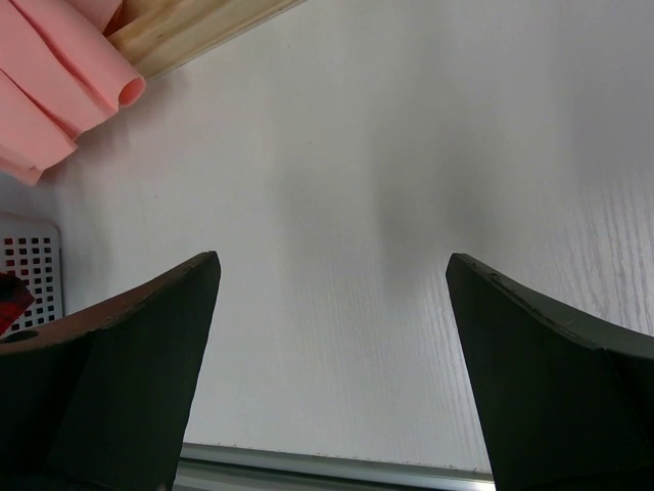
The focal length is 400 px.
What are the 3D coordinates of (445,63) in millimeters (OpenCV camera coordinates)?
(80, -110, 275)

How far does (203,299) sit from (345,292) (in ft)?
0.596

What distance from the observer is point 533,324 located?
85mm

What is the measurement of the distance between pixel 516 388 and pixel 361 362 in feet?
0.684

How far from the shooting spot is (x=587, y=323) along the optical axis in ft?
0.264

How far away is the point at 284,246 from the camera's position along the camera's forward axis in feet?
1.049

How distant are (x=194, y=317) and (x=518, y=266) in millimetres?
205

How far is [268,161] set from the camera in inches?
12.92

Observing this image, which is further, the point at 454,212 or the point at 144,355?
the point at 454,212

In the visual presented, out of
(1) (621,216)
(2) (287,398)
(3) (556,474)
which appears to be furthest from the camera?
(2) (287,398)

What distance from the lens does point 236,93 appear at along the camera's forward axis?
0.346 meters

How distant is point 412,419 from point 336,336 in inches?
3.20

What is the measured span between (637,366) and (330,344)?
25.8 centimetres

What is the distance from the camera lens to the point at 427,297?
10.62 inches

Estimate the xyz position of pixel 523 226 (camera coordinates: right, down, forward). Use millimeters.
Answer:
(122, 2, 246)

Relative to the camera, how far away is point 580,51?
24.2cm

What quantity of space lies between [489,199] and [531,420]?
7.49 inches

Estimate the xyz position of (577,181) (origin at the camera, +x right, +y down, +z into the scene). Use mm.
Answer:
(152, -25, 238)

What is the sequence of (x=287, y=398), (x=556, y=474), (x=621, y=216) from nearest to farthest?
(x=556, y=474), (x=621, y=216), (x=287, y=398)

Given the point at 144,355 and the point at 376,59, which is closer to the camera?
the point at 144,355

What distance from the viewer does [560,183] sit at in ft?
0.791

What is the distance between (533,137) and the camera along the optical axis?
0.818 ft

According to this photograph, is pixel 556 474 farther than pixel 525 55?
No
